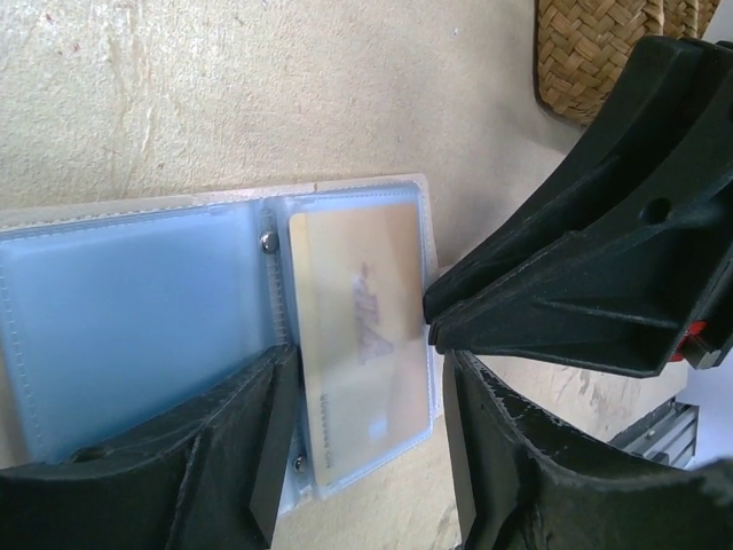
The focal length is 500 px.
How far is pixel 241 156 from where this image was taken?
14.3 centimetres

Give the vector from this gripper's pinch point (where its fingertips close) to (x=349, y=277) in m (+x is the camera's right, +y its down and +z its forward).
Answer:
(-0.006, -0.024, 0.010)

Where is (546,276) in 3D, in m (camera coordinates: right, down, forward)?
(0.058, 0.001, 0.154)

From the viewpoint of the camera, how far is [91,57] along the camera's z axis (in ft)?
0.374

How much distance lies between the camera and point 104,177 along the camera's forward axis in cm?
11.8

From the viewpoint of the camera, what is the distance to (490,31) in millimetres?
232

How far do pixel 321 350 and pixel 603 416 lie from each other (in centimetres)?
32.9

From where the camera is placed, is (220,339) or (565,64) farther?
(565,64)

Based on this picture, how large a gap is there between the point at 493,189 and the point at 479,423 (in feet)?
0.550

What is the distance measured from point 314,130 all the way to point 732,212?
127 mm

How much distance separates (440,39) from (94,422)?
184mm

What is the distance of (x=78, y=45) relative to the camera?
4.42 inches

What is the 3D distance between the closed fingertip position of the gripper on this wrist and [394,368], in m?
0.032

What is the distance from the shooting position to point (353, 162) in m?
0.173

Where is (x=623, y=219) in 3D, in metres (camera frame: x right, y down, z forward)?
(0.077, -0.017, 0.143)

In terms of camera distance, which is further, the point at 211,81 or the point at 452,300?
the point at 452,300

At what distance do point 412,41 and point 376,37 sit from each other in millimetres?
21

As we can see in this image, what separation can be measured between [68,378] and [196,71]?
3.20 inches

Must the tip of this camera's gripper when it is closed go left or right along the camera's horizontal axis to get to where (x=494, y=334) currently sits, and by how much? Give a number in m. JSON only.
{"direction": "right", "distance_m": 0.043}

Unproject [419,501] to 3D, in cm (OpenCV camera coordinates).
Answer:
(2.4, 10.0, 21.6)

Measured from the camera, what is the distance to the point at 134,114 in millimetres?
121

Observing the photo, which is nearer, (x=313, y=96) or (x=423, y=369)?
(x=313, y=96)

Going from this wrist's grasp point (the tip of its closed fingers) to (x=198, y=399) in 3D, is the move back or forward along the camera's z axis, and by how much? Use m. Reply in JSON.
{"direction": "back", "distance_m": 0.048}

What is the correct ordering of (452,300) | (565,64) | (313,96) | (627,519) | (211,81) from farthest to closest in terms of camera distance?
(565,64) → (452,300) → (313,96) → (211,81) → (627,519)

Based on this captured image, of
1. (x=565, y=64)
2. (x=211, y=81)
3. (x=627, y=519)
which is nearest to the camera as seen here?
(x=627, y=519)

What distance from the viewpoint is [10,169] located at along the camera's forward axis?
105 mm

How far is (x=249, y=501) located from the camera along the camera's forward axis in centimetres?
10.2
